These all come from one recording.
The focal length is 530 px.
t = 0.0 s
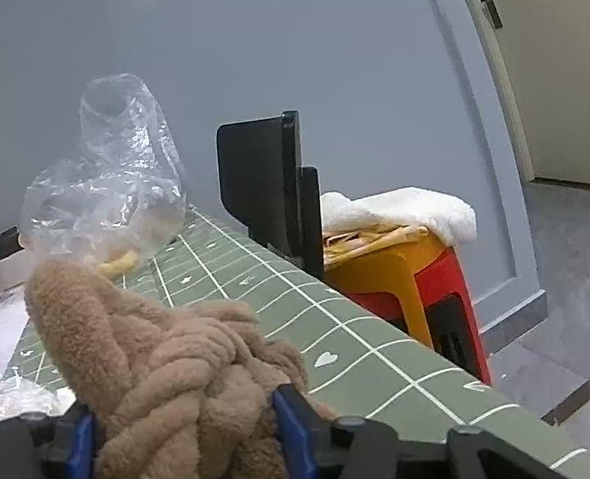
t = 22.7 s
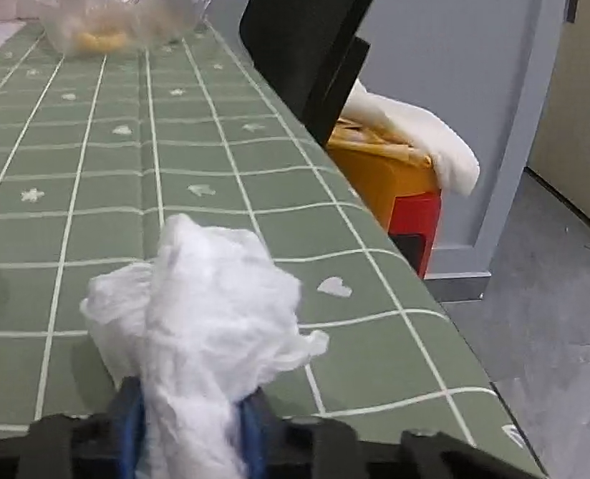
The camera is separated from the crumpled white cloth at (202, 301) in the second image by 12 cm.
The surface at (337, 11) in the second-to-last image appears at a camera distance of 117 cm.
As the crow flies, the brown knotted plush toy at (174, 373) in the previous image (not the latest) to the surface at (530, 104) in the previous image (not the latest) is 276 cm.
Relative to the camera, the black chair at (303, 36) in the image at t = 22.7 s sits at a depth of 56 cm.
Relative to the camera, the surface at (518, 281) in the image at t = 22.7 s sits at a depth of 170 cm.
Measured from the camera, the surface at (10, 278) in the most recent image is 21 cm away.
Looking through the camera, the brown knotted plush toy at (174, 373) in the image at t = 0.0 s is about 11 cm away.
